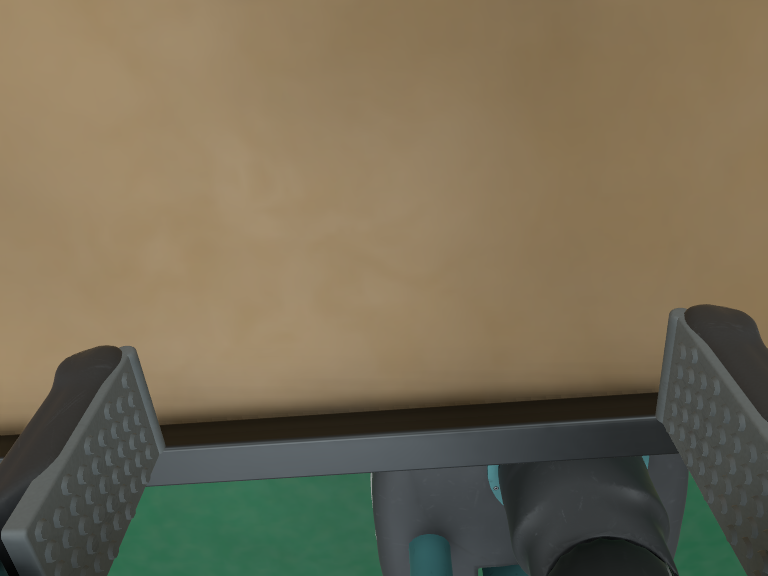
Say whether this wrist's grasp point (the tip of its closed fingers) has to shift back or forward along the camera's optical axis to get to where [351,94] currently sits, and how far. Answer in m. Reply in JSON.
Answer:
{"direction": "forward", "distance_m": 0.080}

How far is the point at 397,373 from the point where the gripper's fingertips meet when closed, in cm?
13.2

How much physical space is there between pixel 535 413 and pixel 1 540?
0.199 meters

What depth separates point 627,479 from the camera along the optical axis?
2.194ft

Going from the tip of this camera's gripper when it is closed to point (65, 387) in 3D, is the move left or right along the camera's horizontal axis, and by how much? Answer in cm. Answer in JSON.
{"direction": "left", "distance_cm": 5.7}

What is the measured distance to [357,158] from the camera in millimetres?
225

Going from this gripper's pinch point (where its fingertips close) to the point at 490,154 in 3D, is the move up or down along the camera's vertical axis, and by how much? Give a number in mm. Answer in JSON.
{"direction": "up", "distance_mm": 59}

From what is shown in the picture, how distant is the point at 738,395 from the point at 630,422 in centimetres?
16.2

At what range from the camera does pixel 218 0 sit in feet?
0.662

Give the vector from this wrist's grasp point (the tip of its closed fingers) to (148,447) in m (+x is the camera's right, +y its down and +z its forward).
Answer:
(-0.048, 0.013, -0.002)

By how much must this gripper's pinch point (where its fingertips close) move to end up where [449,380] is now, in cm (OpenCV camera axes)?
(2.1, 1.8, 13.3)

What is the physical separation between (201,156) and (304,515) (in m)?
1.277

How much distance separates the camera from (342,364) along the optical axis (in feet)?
0.868

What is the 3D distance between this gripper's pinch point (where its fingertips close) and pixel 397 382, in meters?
0.135

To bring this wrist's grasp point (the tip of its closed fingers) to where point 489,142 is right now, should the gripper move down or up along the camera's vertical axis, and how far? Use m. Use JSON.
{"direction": "up", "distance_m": 0.063}

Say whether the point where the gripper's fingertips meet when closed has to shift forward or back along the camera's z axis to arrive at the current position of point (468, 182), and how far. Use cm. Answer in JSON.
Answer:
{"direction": "forward", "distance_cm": 9.4}

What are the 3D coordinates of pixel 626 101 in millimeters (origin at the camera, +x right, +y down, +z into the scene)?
(74, -57, 216)

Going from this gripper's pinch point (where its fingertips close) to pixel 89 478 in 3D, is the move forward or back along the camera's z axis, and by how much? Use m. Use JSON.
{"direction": "back", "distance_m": 0.026}

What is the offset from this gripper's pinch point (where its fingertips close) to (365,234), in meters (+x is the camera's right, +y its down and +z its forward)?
(-0.010, -0.035, 0.103)

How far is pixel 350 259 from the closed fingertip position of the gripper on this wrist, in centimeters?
11.2
